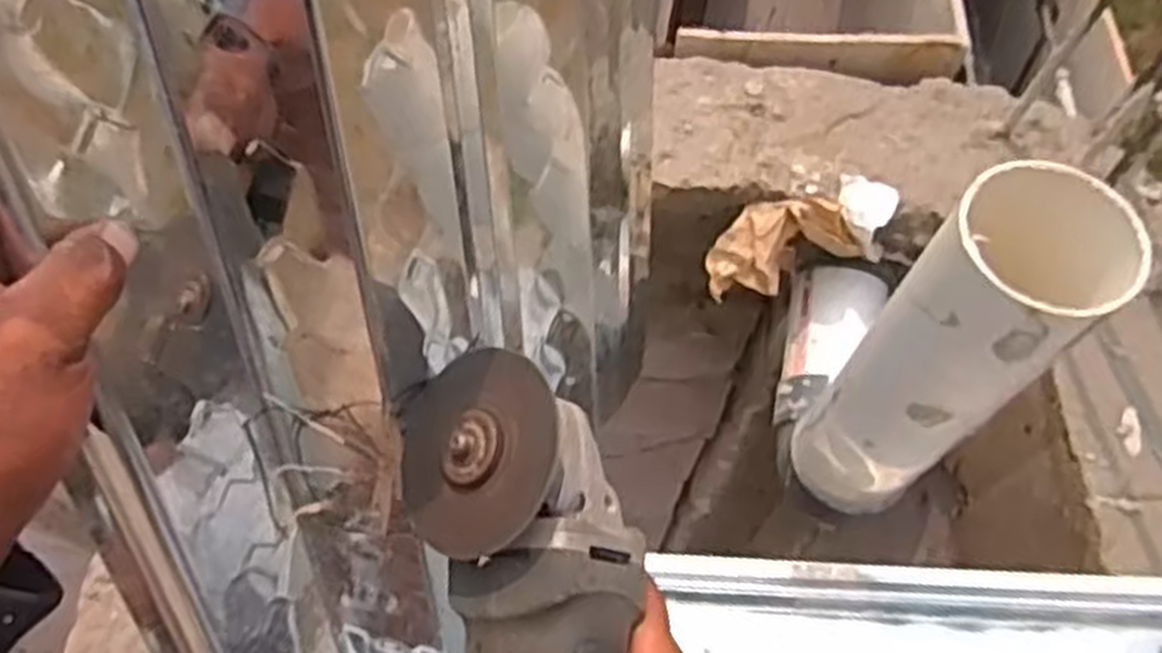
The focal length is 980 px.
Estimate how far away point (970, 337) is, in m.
0.50
